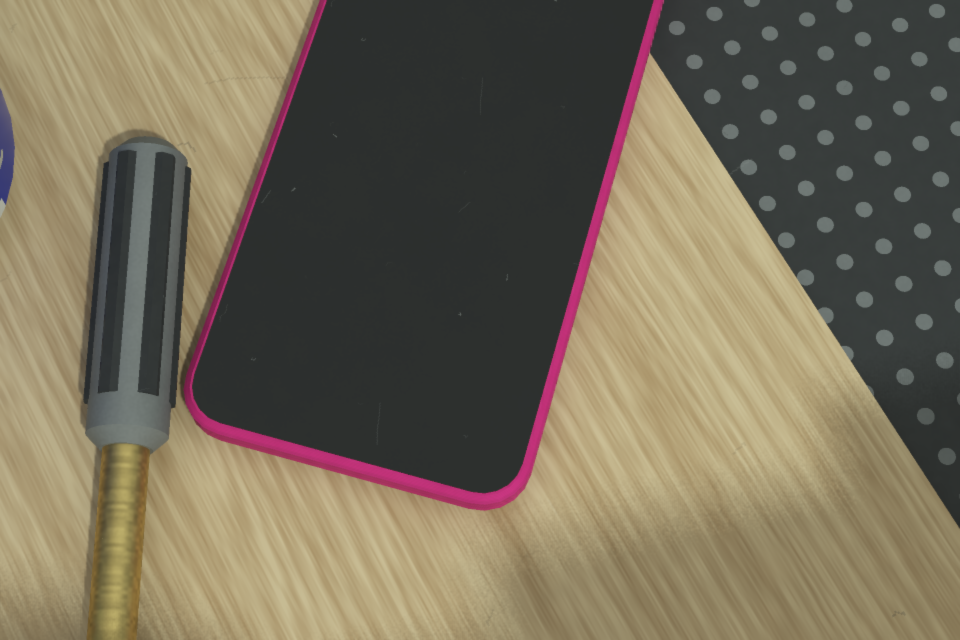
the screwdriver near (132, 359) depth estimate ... 0.365 metres
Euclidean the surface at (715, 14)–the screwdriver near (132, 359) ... 0.157 metres
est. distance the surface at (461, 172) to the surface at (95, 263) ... 0.081 metres
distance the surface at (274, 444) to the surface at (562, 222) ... 0.078 metres
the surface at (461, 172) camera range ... 0.390 metres
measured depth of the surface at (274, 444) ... 0.370 metres
